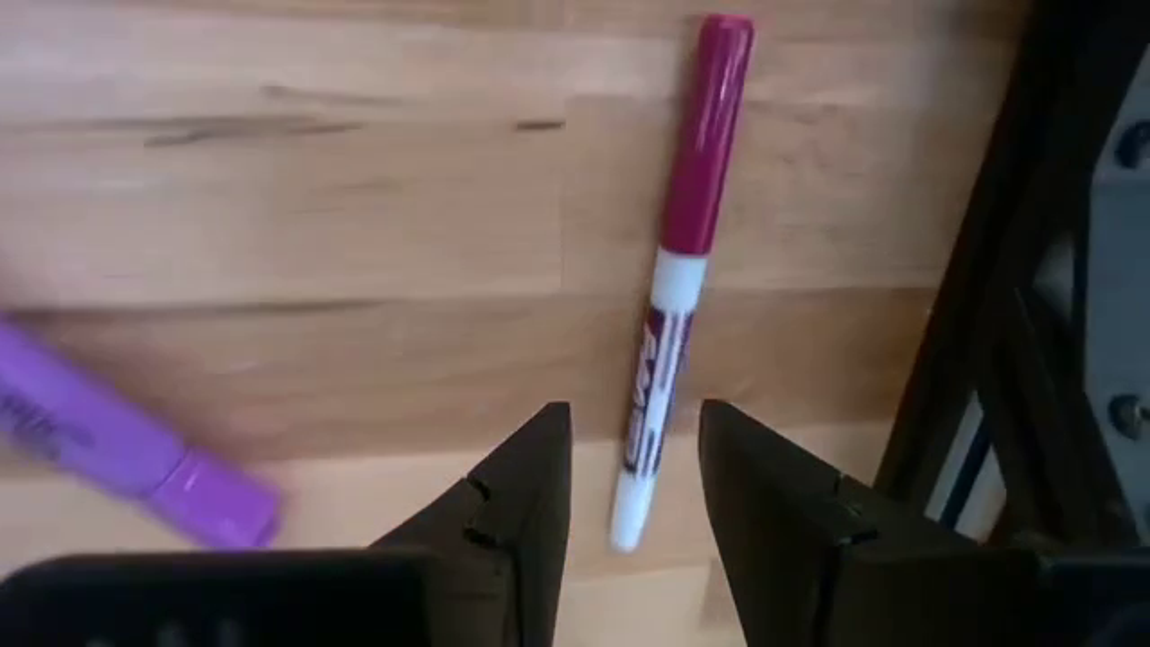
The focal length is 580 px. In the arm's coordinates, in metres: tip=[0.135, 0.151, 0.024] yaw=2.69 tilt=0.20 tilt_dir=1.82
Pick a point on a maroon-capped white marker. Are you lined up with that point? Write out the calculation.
Maroon-capped white marker: at (669, 306)
Spot straight below the gripper: (607, 316)
Gap right in the picture ≈ 0.013 m
Gap up in the picture ≈ 0.007 m
Picture right, in the arm's axes = (cos(yaw), sin(yaw)) = (cos(2.69), sin(2.69)) = (-0.900, 0.436)
Picture up, in the arm's axes = (-sin(yaw), cos(yaw)) = (-0.436, -0.900)
Move = gap right * picture right + gap up * picture up = 0.013 * (-0.900, 0.436) + 0.007 * (-0.436, -0.900) = (-0.015, -0.001) m
Goal = tip + move = (0.135, 0.151) + (-0.015, -0.001) = (0.120, 0.150) m
Length of the move = sqrt((-0.015)^2 + (-0.001)^2) = 0.015 m
Lined up (within 0.02 m)? 0.015 < 0.02, so yes
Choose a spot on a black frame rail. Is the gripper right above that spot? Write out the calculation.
Black frame rail: at (1007, 270)
Spot straight below the gripper: (607, 316)
Gap right in the picture ≈ 0.092 m
Gap up in the picture ≈ 0.015 m
Picture right, in the arm's axes = (cos(yaw), sin(yaw)) = (cos(2.69), sin(2.69)) = (-0.900, 0.436)
Picture up, in the arm's axes = (-sin(yaw), cos(yaw)) = (-0.436, -0.900)
Move = gap right * picture right + gap up * picture up = 0.092 * (-0.900, 0.436) + 0.015 * (-0.436, -0.900) = (-0.089, 0.027) m
Goal = tip + move = (0.135, 0.151) + (-0.089, 0.027) = (0.046, 0.178) m
Length of the move = sqrt((-0.089)^2 + 0.027^2) = 0.093 m
Lined up (within 0.02 m)? 0.093 >= 0.02, so no
